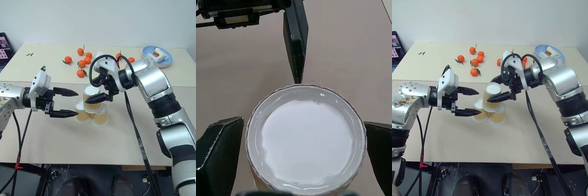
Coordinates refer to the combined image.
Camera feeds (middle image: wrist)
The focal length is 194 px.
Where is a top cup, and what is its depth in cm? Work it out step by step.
Location: (306, 138)
Opposite edges: (249, 119), (359, 168)
Size in the image = √((359 − 249)² + (168 − 119)²) = 120 px
Real size ≈ 5.4 cm
Distance = focal length × real size ÷ size in the image = 194 × 5.4 ÷ 120 = 8.7 cm
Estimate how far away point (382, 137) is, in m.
0.084
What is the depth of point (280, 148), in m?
0.085
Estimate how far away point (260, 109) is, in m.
0.094
